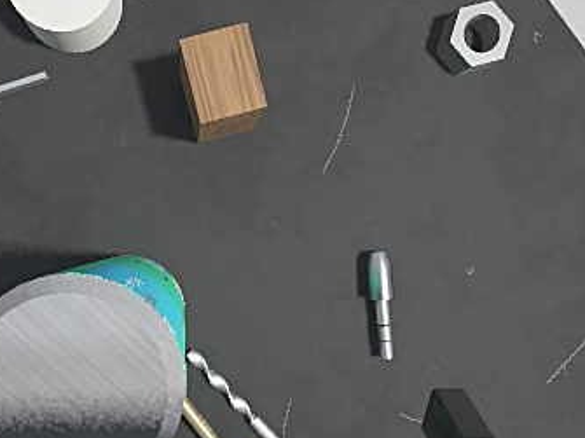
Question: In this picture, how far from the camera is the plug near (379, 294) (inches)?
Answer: Somewhere near 9.8in.

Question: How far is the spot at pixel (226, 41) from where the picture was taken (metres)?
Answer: Somewhere near 0.207m.

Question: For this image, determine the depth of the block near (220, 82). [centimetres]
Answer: That's 20.6cm.

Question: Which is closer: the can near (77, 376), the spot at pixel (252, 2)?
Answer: That's the can near (77, 376).

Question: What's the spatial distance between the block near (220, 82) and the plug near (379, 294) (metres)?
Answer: Looks like 0.120m.

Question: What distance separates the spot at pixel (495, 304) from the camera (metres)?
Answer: Looks like 0.273m.

